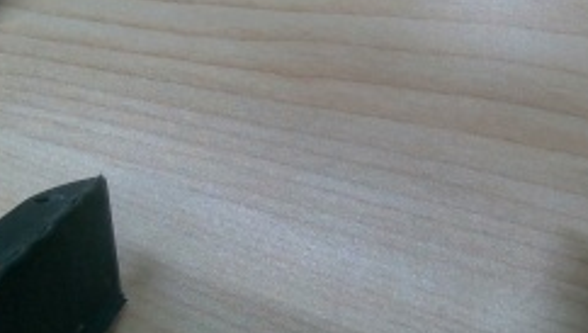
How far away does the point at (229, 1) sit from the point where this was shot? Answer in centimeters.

That's 13 cm.

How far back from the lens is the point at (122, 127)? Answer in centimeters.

I'd estimate 11 cm.

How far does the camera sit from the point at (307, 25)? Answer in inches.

I'd estimate 5 in.

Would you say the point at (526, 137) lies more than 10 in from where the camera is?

no

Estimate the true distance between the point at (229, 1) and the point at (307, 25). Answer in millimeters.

Looks like 21 mm.

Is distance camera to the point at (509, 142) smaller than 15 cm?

yes

